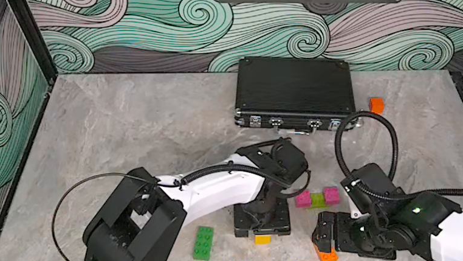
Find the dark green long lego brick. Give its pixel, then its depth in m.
(205, 240), 0.910 m
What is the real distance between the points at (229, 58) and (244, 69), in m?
0.08
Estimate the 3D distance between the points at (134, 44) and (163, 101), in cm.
18.9
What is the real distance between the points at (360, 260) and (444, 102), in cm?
52.6
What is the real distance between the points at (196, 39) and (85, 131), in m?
0.37
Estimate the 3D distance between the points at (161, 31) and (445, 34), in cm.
76.5
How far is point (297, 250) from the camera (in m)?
0.91
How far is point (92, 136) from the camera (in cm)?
110.1
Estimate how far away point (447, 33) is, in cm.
118.0
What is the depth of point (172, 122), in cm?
113.4
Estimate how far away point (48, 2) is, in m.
1.11
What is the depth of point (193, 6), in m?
1.12
